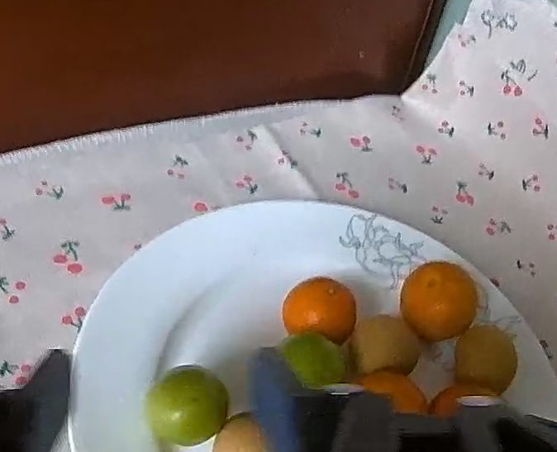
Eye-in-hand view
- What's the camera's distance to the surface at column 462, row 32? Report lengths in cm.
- The estimated depth of the surface at column 462, row 32 from the camera is 37.3 cm.
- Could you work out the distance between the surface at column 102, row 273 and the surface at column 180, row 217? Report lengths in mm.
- In the real scene, the surface at column 102, row 273 and the surface at column 180, row 217 are separated by 51 mm, point to point.
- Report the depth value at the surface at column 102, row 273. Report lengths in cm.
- Seen from the camera, the surface at column 102, row 273 lies at a depth of 25.5 cm.
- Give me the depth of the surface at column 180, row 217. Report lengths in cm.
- Along the camera's viewing axis, the surface at column 180, row 217 is 28.9 cm out.
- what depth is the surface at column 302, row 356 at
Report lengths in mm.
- In camera coordinates, the surface at column 302, row 356 has a depth of 215 mm.
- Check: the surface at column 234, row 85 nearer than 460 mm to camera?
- Yep
